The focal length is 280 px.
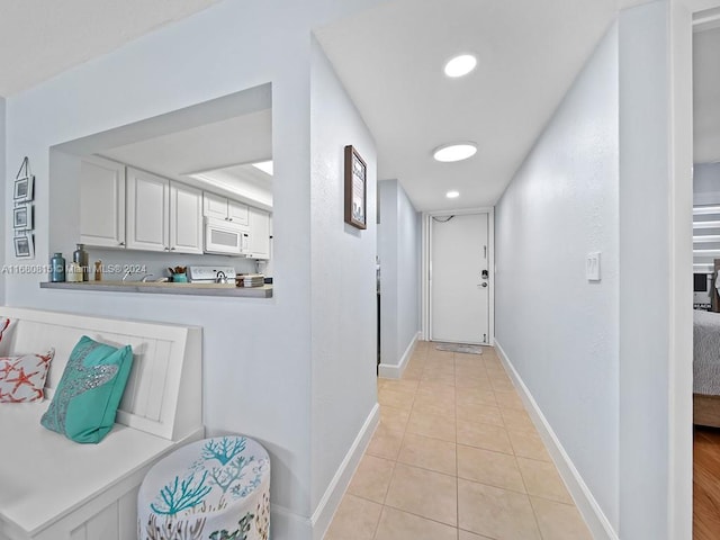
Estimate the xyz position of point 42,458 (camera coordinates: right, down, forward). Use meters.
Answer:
(-1.20, 0.71, 1.05)

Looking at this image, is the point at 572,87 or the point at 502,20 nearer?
the point at 502,20

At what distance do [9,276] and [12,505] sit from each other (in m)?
2.10

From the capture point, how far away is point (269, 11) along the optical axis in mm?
1209

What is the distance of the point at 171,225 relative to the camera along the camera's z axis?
9.34 feet

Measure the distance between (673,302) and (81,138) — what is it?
3.04 m

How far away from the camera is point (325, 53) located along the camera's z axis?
1.25 meters

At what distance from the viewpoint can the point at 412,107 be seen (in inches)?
65.4

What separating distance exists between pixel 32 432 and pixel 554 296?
8.86 ft

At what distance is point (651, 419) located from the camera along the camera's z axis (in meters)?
0.95

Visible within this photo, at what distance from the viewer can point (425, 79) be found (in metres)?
1.42

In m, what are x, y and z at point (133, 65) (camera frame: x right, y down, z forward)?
(-1.25, -1.13, 1.53)

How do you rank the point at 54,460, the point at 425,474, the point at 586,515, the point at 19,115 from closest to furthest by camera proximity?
the point at 54,460 → the point at 586,515 → the point at 425,474 → the point at 19,115

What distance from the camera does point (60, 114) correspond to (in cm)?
181

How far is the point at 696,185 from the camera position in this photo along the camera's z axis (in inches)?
121

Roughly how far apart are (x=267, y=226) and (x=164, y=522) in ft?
12.6

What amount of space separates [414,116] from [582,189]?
1.02 m

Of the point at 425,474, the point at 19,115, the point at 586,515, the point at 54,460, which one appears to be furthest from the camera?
the point at 19,115

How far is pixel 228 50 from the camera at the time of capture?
4.19 ft

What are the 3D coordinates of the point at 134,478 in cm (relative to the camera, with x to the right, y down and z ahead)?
(-83, 77, 102)

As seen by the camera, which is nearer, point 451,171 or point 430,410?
point 430,410

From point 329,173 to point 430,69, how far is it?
72cm

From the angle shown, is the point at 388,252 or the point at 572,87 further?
the point at 388,252
